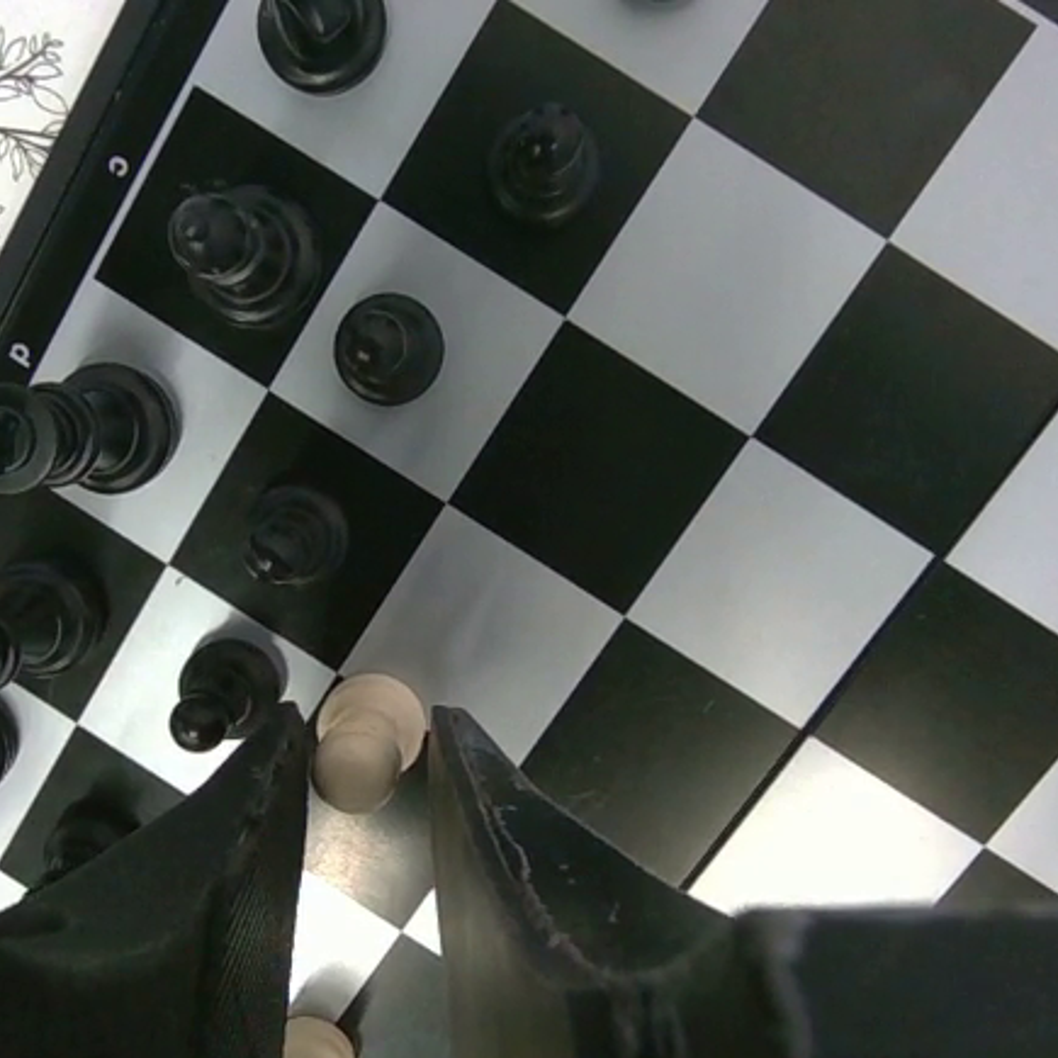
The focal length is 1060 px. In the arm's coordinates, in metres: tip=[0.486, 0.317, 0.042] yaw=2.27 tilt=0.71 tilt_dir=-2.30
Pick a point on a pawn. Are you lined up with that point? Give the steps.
Pawn: pixel (375, 718)
Going straight down, the gripper lands at: (369, 724)
Error right in the image ≈ 0.001 m
Error up in the image ≈ -0.001 m
Image right, in the arm's axes = (cos(yaw), sin(yaw)) = (cos(2.27), sin(2.27)) = (-0.644, 0.765)
Image up, in the arm's axes = (-sin(yaw), cos(yaw)) = (-0.765, -0.644)
Move = error right × image right + error up × image up = 0.001 × (-0.644, 0.765) + (-0.001) × (-0.765, -0.644) = (0.000, 0.001) m
Goal = tip + move = (0.486, 0.317) + (0.000, 0.001) = (0.486, 0.318) m
Distance to move = √(0.000² + 0.001²) = 0.001 m
Lined up (within 0.02 m)? 0.001 < 0.02, so yes
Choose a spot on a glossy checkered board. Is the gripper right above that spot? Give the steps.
Glossy checkered board: pixel (869, 509)
Going straight down, the gripper lands at: (369, 724)
Error right in the image ≈ 0.071 m
Error up in the image ≈ 0.030 m
Image right, in the arm's axes = (cos(yaw), sin(yaw)) = (cos(2.27), sin(2.27)) = (-0.644, 0.765)
Image up, in the arm's axes = (-sin(yaw), cos(yaw)) = (-0.765, -0.644)
Move = error right × image right + error up × image up = 0.071 × (-0.644, 0.765) + 0.030 × (-0.765, -0.644) = (-0.069, 0.035) m
Goal = tip + move = (0.486, 0.317) + (-0.069, 0.035) = (0.417, 0.352) m
Distance to move = √((-0.069)² + 0.035²) = 0.077 m
Lined up (within 0.02 m)? 0.077 ≥ 0.02, so no
